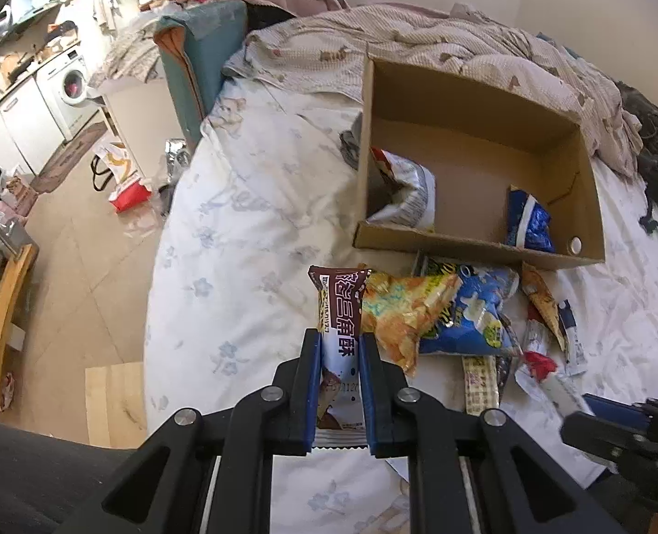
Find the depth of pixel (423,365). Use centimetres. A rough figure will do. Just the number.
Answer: 23
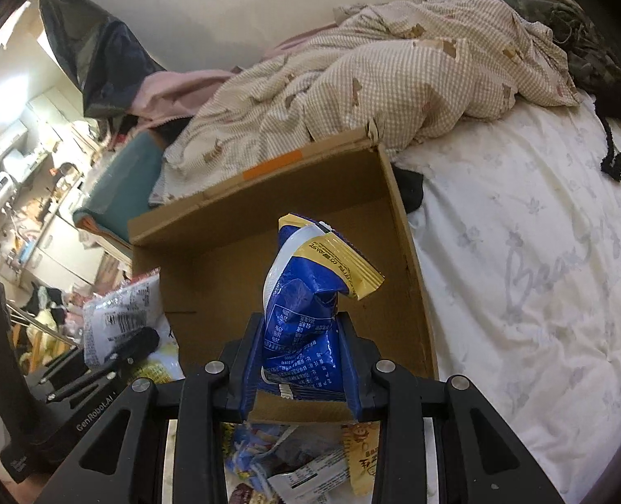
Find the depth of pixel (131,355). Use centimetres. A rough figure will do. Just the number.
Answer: 14
